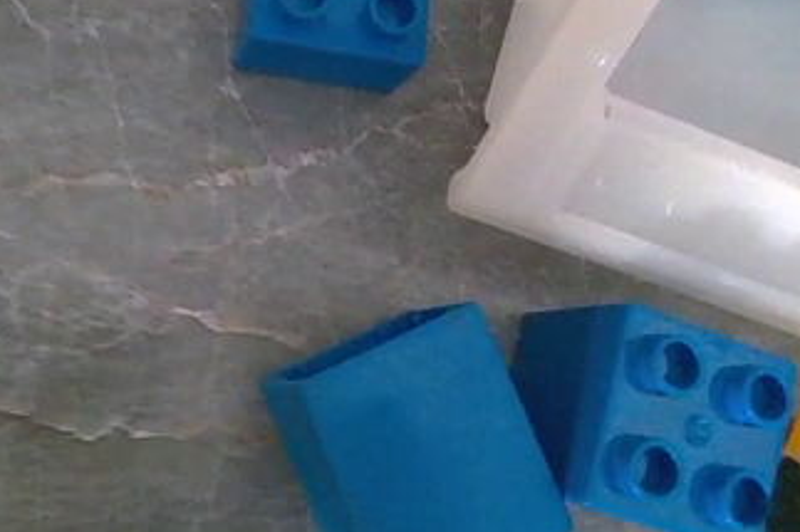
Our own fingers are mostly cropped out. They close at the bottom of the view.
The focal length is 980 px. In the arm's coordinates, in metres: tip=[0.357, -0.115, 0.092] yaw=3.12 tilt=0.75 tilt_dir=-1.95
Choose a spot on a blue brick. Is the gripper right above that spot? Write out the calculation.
Blue brick: pixel (662, 416)
Where the gripper would land: (212, 455)
Gap right in the image ≈ 0.063 m
Gap up in the image ≈ 0.006 m
Image right, in the arm's axes = (cos(yaw), sin(yaw)) = (cos(3.12), sin(3.12)) = (-1.000, 0.022)
Image up, in the arm's axes = (-sin(yaw), cos(yaw)) = (-0.022, -1.000)
Move = gap right × image right + gap up × image up = 0.063 × (-1.000, 0.022) + 0.006 × (-0.022, -1.000) = (-0.063, -0.005) m
New position = tip + move = (0.357, -0.115) + (-0.063, -0.005) = (0.294, -0.120) m
Distance to move = √((-0.063)² + (-0.005)²) = 0.063 m
Lined up (within 0.02 m)? 0.063 ≥ 0.02, so no
